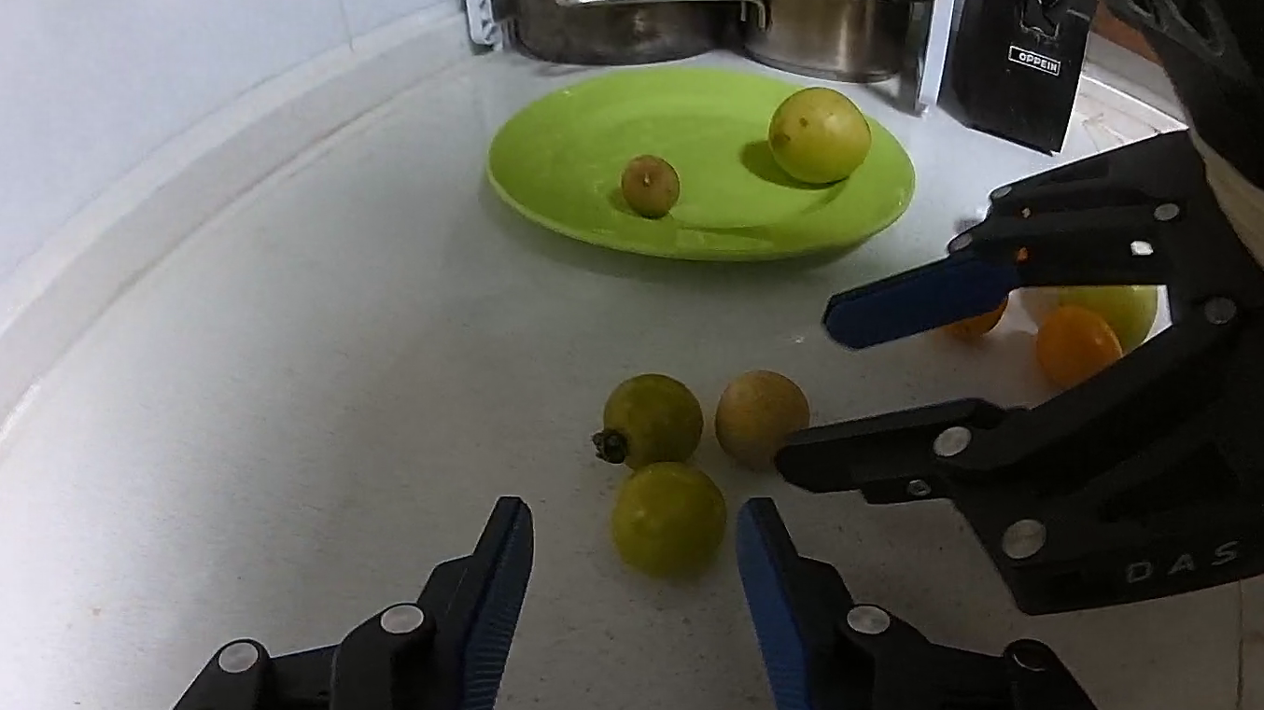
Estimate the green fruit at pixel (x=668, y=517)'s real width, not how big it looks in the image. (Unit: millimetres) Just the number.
29
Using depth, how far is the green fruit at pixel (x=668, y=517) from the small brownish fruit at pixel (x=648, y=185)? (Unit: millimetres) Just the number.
152
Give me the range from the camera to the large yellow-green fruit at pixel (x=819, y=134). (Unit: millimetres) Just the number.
241
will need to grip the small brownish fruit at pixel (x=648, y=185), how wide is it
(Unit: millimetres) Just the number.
28
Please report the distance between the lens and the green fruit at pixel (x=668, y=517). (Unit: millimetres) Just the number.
135
